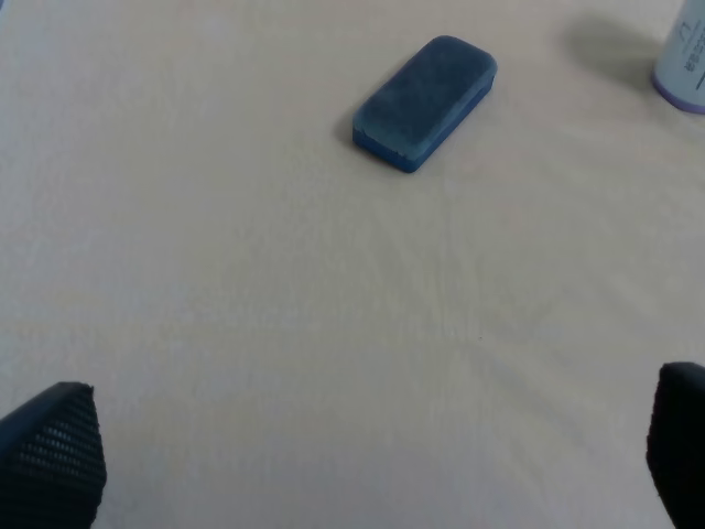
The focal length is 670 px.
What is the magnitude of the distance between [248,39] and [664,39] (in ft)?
1.056

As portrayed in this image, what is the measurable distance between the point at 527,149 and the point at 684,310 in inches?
5.71

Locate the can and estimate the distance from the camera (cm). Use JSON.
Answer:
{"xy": [684, 65], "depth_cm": 46.5}

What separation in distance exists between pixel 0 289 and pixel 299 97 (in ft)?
0.749

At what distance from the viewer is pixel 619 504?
328mm

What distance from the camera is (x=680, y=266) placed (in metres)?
0.407

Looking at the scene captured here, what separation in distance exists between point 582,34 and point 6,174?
426mm

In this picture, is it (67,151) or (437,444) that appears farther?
(67,151)

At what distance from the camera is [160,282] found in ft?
1.264

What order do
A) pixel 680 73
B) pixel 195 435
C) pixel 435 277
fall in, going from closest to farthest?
pixel 195 435 < pixel 435 277 < pixel 680 73

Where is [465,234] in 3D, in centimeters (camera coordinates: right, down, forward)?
(6.8, -1.9, 41.6)

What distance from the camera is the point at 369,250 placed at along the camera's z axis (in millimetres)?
405

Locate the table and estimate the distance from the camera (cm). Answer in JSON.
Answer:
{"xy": [275, 309], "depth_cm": 37.9}

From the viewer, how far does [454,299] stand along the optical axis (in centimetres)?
38.8

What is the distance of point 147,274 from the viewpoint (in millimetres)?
388

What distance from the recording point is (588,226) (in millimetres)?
422

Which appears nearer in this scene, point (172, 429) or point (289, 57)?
point (172, 429)

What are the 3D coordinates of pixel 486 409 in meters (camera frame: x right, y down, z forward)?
(0.068, 0.075, 0.351)

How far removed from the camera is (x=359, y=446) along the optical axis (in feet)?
1.105
